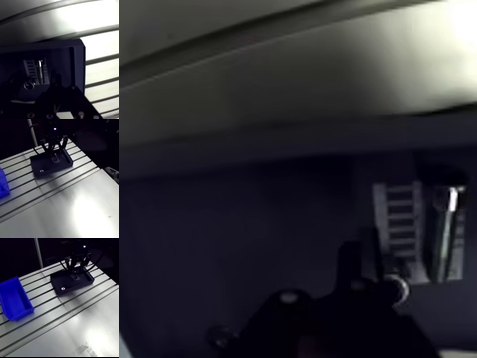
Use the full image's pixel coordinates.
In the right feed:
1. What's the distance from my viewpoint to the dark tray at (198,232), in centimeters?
20 cm
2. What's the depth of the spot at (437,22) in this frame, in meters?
0.16 m
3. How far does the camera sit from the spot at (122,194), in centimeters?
19 cm
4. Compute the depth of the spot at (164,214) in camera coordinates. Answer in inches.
8 in
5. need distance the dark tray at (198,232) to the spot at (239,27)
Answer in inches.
3 in
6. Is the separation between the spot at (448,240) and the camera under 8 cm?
nope
